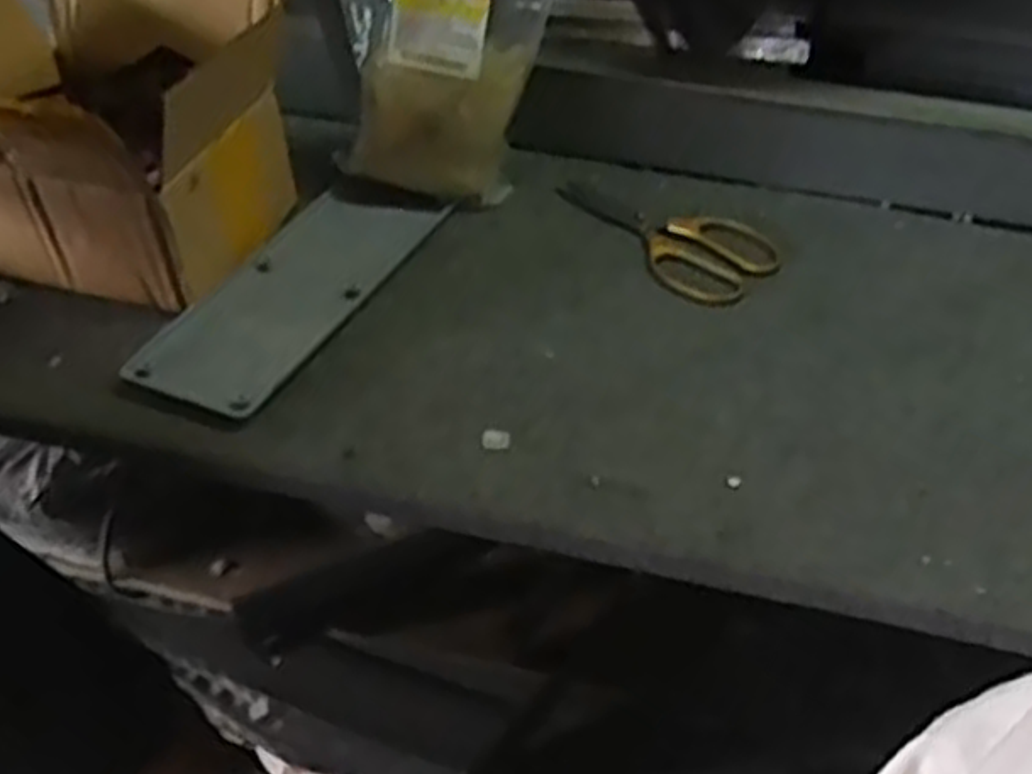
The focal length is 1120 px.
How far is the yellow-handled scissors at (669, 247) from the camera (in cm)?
89.7
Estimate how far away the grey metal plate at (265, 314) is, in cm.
82.4
